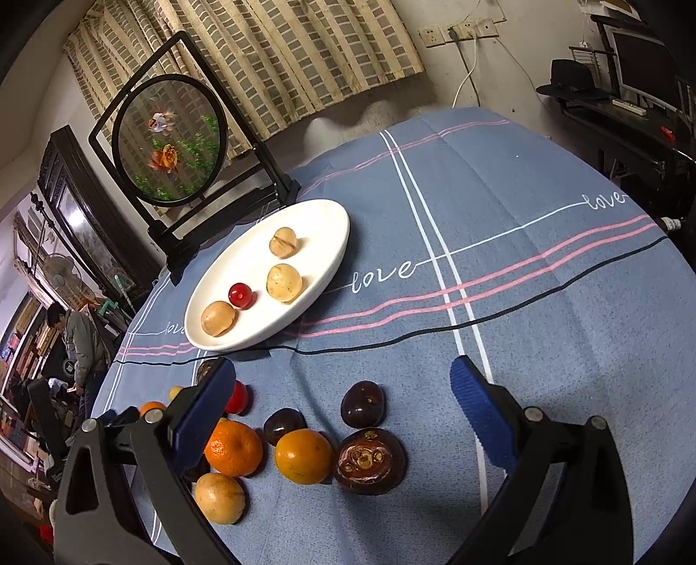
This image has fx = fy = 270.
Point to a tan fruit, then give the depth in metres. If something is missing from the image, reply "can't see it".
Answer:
(220, 498), 0.130 metres
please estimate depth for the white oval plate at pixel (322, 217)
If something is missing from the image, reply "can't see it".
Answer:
Depth: 0.346 metres.
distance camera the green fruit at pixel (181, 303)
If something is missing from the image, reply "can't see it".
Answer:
can't see it
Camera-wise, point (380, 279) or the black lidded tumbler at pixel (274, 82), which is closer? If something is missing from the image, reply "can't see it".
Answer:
can't see it
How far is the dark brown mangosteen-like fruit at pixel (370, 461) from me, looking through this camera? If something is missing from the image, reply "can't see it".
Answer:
0.125 metres, roughly.
